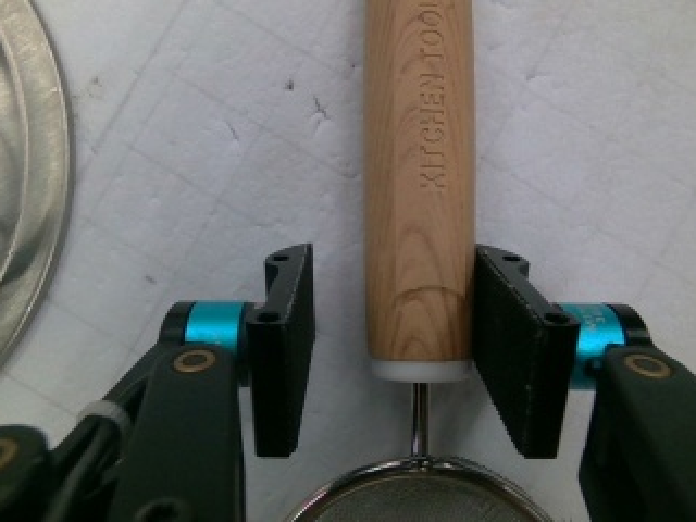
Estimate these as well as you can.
Input: Point [392, 53] vs point [225, 383], which is nearer the lens?
Output: Point [225, 383].
Input: Along the viewing direction, how far away is point [583, 166]?
Output: About 11.0 cm.
Input: What's the distance from my viewpoint to point [7, 240]?
Output: About 10.6 cm.
Input: Is distance camera to point [101, 33] smaller than 20 cm? Write 1 for yes and 0 for no.
Output: 1
Input: Camera distance of point [31, 240]?
Output: About 10.6 cm.
